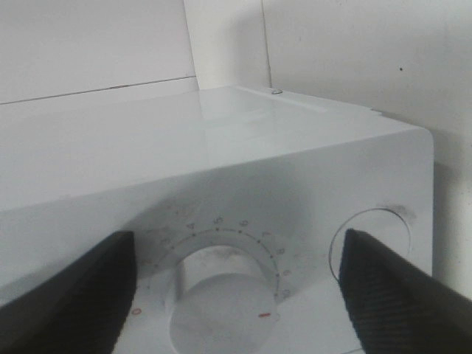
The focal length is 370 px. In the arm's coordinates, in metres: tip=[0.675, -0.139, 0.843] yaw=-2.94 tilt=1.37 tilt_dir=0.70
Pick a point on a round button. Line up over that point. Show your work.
Round button: at (387, 227)
Spot straight below the gripper: (236, 259)
Gap right in the image ≈ -0.006 m (measured parallel to the ground, though from here the point appears right of the landing spot)
Gap up in the image ≈ -0.012 m (measured parallel to the ground, though from here the point appears above the landing spot)
Image right, in the arm's axes = (cos(yaw), sin(yaw)) = (cos(-2.94), sin(-2.94)) = (-0.980, -0.200)
Image up, in the arm's axes = (-sin(yaw), cos(yaw)) = (0.200, -0.980)
Move = gap right × image right + gap up × image up = -0.006 × (-0.980, -0.200) + (-0.012) × (0.200, -0.980) = (0.003, 0.013) m
Target = tip + move = (0.675, -0.139) + (0.003, 0.013) = (0.678, -0.126) m
Length of the move = √(0.003² + 0.013²) = 0.013 m
Lined up before the move (within 0.02 m)? 0.013 < 0.02, so yes
